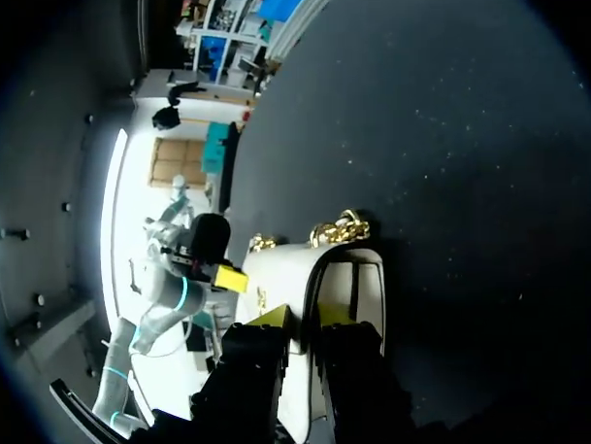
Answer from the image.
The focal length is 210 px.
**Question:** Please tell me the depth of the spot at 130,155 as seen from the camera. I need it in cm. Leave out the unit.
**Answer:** 247.2

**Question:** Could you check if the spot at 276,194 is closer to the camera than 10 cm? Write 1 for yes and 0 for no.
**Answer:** 0

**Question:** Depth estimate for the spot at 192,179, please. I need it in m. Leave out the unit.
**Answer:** 2.840

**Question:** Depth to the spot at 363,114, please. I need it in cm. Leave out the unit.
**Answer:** 14.4

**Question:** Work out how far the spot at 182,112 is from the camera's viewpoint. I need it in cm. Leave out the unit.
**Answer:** 277.9

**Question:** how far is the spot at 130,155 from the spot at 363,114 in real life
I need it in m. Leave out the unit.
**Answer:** 3.781

